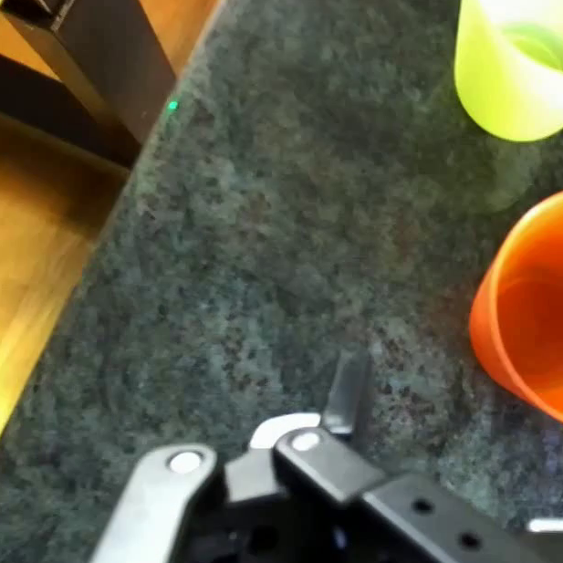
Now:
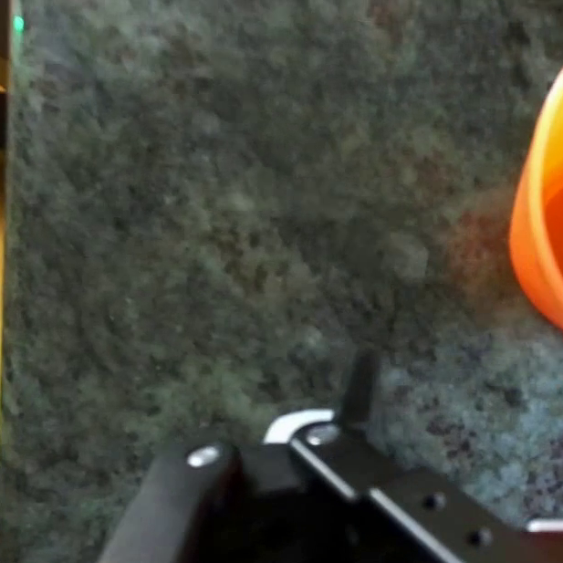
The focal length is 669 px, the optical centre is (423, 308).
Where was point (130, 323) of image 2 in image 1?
[139, 381]
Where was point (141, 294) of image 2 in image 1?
[157, 363]
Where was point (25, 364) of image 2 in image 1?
[50, 384]
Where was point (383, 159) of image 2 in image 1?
[362, 331]
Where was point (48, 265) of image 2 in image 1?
[99, 320]
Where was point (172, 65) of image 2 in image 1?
[243, 216]
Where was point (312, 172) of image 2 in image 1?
[310, 322]
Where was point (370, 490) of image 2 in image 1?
on the gripper
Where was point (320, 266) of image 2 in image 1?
[290, 389]
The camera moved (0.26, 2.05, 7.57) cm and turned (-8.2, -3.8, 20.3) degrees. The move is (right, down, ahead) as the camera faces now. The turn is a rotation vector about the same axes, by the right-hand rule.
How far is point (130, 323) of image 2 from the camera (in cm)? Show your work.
Same point in image 1: (139, 381)
Lens distortion: small
With the camera's turn undone = (139, 381) rotated by (8.2, 3.8, -20.3) degrees = (217, 369)
Parallax in x = 217 - 130 = 87 px
Pixels from centre = 217 - 423 = -206 px
Depth = (focal length * move right - pixels from centre * move ahead) / parallax = (669 * 0.26 - (-206) * 7.57) / 87 = (173.94 - (-1559.42)) / 87 = 1733.36 / 87 = 19.9 cm
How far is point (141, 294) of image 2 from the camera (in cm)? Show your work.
Same point in image 1: (157, 363)
Lens distortion: small
With the camera's turn undone = (157, 363) rotated by (8.2, 3.8, -20.3) degrees = (227, 347)
Parallax in x = 227 - 141 = 86 px
Pixels from centre = 227 - 423 = -196 px
Depth = (focal length * move right - pixels from centre * move ahead) / parallax = (669 * 0.26 - (-196) * 7.57) / 86 = (173.94 - (-1483.72)) / 86 = 1657.66 / 86 = 19.3 cm
